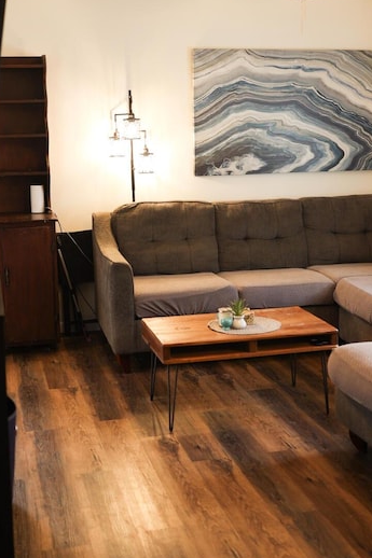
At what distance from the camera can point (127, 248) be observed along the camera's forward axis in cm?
543

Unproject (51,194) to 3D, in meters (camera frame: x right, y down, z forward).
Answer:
(-0.92, -0.58, 5.69)

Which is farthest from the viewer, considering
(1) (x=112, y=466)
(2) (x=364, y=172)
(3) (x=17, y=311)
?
(2) (x=364, y=172)

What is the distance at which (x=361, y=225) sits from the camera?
19.2ft

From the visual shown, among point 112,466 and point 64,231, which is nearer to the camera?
point 112,466

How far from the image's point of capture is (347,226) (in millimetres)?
5825

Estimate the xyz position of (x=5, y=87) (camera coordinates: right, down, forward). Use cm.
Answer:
(-120, -127, 552)

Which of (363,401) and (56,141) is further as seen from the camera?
(56,141)

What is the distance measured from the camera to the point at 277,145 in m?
5.96

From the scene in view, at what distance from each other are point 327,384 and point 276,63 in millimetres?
2619

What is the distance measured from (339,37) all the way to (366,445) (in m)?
3.42

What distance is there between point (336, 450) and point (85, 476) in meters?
1.10

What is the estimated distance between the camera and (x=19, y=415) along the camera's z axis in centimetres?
424

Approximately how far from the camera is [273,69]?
19.2 ft

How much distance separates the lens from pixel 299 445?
12.3 ft

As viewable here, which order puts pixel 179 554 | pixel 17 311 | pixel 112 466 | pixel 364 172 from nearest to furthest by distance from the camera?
1. pixel 179 554
2. pixel 112 466
3. pixel 17 311
4. pixel 364 172

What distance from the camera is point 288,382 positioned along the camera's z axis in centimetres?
468

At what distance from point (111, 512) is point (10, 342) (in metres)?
2.28

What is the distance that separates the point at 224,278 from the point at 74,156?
136 centimetres

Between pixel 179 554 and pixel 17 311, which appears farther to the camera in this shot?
pixel 17 311

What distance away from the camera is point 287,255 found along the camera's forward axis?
18.6ft

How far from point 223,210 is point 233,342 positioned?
1937mm

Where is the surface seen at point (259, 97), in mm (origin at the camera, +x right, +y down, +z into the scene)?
(521, -1290, 5872)
